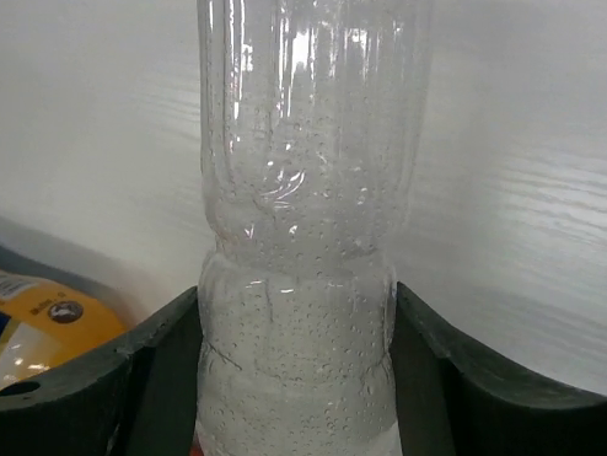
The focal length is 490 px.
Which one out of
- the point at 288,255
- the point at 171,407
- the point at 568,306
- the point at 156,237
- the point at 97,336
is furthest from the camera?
the point at 156,237

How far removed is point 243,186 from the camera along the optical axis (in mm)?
131

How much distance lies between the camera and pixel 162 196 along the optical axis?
23.6 centimetres

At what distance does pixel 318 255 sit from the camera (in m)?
0.132

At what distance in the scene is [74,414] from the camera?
0.216ft

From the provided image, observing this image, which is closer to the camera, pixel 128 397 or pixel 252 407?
pixel 128 397

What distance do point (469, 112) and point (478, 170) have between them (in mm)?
23

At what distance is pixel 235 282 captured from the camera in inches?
5.18

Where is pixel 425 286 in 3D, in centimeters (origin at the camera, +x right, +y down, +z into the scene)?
(5.0, 2.4, 19.8)

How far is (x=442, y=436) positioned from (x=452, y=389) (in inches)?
0.43

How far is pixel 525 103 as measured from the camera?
0.182m

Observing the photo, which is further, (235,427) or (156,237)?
(156,237)

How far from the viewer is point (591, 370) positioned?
18.0 cm

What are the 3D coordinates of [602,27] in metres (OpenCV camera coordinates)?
(0.108, -0.072, 0.172)

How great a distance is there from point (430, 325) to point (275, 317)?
0.041 meters

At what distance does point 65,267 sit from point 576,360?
9.62 inches

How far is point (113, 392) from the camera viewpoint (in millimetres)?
78
